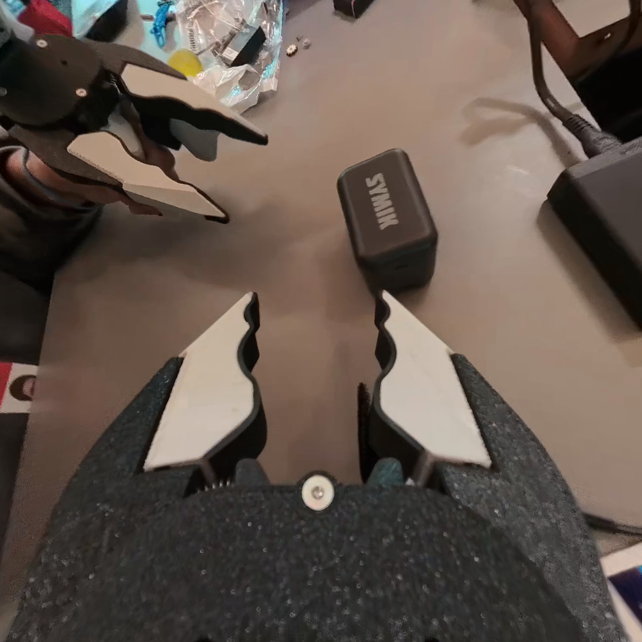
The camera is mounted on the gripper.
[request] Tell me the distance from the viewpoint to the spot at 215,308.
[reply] That's 25.7 centimeters.
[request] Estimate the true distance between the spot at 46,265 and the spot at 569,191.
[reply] I get 54.1 centimeters.
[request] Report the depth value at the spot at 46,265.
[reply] I'd say 35.1 centimeters.
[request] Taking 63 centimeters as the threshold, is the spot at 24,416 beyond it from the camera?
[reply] no
